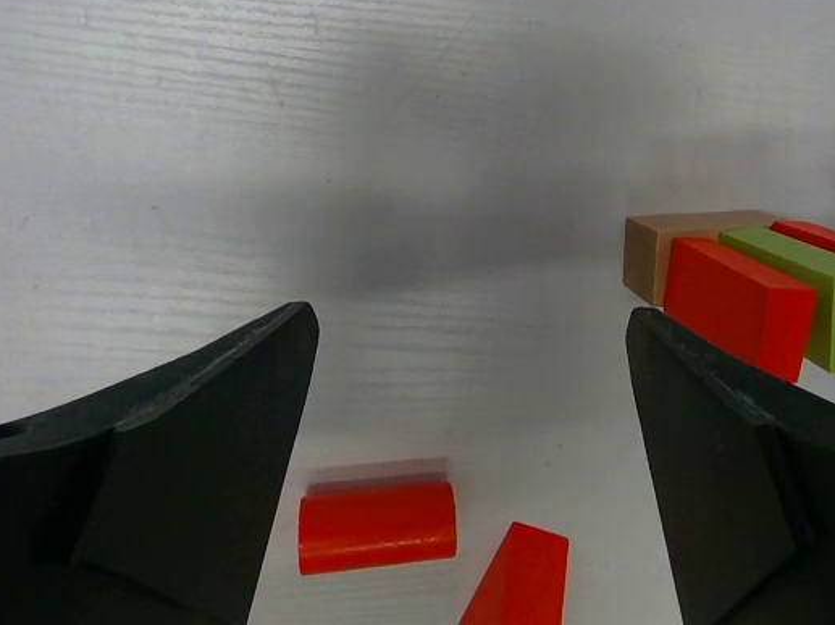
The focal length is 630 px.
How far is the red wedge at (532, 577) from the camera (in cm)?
23.3
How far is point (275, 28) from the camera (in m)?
0.177
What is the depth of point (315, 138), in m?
0.186
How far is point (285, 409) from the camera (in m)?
0.131
